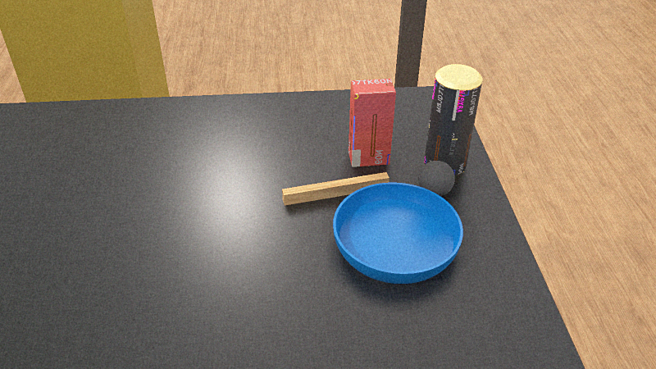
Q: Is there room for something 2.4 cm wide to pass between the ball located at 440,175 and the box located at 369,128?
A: Yes
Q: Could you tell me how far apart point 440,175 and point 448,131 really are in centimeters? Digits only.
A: 5.3
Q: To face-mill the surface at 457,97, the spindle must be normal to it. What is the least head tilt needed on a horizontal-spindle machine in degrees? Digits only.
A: 0
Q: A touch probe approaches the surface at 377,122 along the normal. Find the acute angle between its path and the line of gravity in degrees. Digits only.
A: 90
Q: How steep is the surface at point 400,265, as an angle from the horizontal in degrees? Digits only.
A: 0
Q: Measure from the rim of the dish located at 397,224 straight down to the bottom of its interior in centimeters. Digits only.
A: 2.0
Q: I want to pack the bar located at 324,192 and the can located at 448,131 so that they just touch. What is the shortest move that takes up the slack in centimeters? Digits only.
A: 5.8
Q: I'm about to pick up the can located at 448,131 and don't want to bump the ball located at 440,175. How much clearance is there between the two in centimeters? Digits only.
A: 0.7
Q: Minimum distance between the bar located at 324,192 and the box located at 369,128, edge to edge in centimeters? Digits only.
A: 3.3
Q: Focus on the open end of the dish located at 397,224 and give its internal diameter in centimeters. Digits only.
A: 13.5
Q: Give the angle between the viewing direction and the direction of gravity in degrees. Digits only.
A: 49
